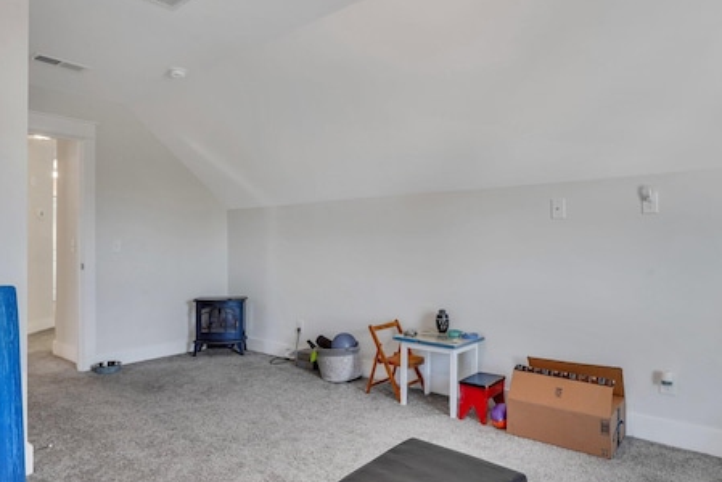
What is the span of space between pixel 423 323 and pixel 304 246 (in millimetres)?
1589

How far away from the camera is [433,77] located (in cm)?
294

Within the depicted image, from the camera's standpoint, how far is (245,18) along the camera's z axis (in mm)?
2906

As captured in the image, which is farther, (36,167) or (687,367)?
(36,167)

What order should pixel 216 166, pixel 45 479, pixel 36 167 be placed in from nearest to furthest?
pixel 45 479 → pixel 216 166 → pixel 36 167

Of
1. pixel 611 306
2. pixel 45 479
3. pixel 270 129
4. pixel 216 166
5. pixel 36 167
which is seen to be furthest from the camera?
pixel 36 167

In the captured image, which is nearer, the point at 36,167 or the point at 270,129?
the point at 270,129

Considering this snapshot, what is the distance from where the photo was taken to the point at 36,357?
5047mm

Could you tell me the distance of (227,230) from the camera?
5.75 metres

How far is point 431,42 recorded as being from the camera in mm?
2702

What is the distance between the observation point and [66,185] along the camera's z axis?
487cm

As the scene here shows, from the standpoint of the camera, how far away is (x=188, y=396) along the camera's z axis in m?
3.81

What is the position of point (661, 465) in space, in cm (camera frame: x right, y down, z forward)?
(163, 122, 245)

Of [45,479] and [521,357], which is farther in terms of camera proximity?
[521,357]

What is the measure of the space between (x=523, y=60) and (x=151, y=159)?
3.95 meters

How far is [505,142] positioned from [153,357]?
4.09m

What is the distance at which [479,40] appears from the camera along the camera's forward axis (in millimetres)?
2571

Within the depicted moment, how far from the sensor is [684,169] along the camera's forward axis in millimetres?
2689

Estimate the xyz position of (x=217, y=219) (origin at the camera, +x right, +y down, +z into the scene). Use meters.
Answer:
(-1.64, -0.24, 5.68)

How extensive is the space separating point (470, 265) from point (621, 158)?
4.28 feet

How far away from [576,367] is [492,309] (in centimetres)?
72

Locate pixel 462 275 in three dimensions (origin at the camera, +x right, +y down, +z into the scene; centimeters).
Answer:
(80, 27, 370)

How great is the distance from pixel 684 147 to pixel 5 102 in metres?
3.60
